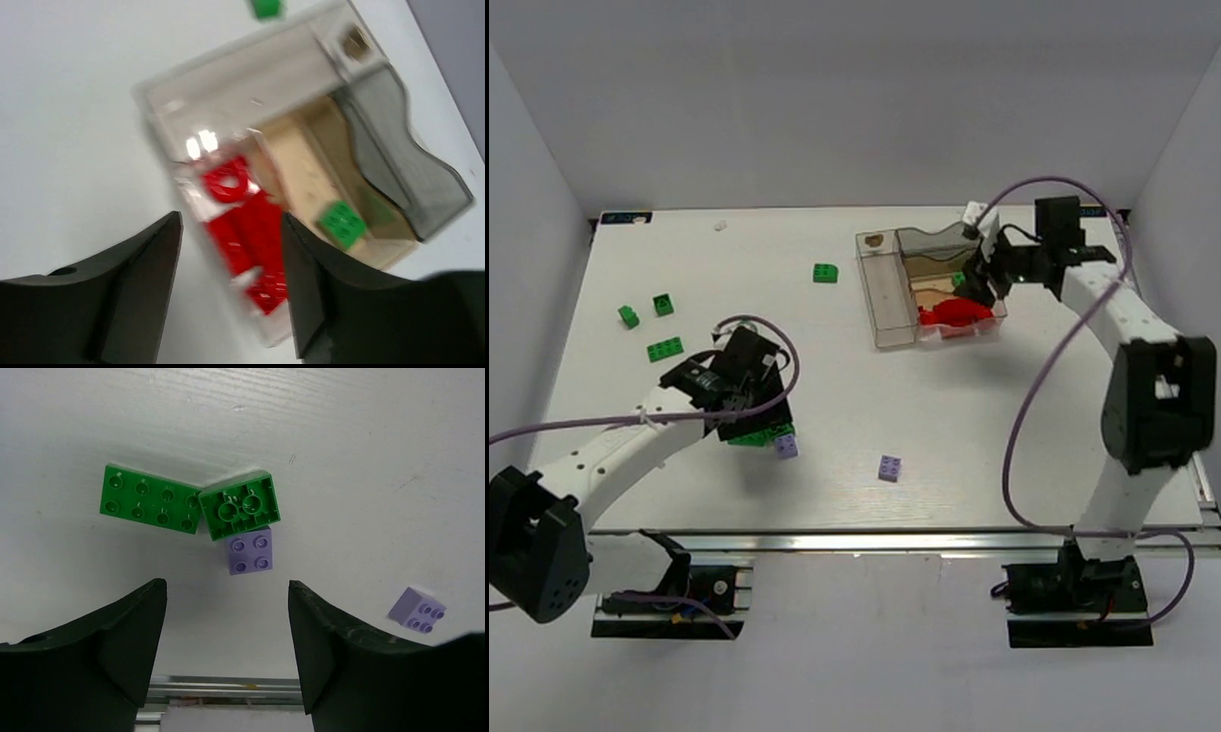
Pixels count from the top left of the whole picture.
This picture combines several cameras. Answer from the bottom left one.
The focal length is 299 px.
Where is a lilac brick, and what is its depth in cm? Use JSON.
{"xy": [250, 554], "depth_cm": 20.7}
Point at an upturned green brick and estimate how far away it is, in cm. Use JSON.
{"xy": [242, 507], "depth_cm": 19.4}
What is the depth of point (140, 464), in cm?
19.0
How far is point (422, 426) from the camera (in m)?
0.209
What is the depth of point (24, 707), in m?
0.056
